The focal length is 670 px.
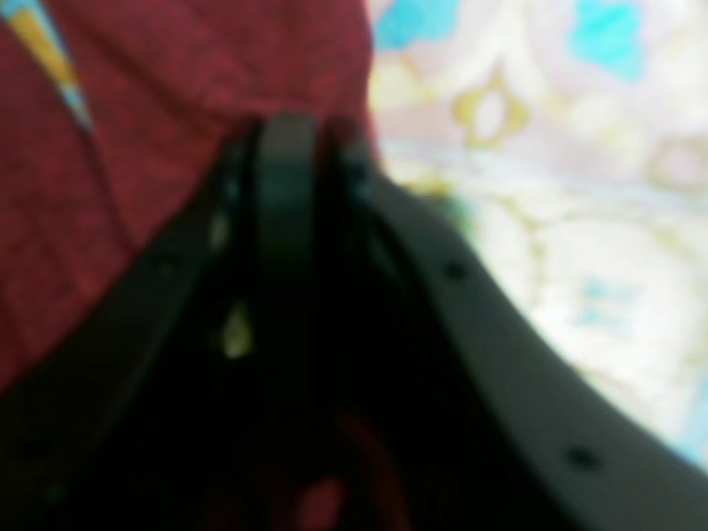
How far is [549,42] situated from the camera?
11.4 cm

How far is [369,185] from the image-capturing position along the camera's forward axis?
9.8 centimetres

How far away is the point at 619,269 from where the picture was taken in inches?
4.76

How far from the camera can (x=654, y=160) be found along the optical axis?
11.7 cm

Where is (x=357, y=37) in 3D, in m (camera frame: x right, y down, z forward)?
(0.000, -0.039, 0.112)

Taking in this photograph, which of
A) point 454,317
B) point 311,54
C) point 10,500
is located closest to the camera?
point 10,500

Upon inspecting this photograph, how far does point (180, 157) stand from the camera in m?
0.111

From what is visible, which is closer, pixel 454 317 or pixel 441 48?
pixel 454 317

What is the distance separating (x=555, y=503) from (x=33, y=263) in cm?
9.9

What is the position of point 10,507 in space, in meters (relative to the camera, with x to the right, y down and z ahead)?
(-0.026, 0.018, 0.051)

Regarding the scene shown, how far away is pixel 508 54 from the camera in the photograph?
0.115m

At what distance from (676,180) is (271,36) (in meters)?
0.072

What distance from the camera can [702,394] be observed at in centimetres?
12.4

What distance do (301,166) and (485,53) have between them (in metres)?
0.042

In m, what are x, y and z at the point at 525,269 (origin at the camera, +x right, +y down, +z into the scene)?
(0.030, 0.000, 0.122)

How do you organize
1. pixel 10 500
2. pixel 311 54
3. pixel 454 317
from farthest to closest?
pixel 311 54, pixel 454 317, pixel 10 500

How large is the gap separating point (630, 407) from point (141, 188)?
9.4 cm

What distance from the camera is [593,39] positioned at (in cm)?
11.4

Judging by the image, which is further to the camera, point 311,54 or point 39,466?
point 311,54

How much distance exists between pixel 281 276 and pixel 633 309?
6.4 centimetres

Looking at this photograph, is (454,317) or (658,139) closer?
(454,317)

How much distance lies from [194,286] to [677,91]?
0.087 metres

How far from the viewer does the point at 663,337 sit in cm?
12.3
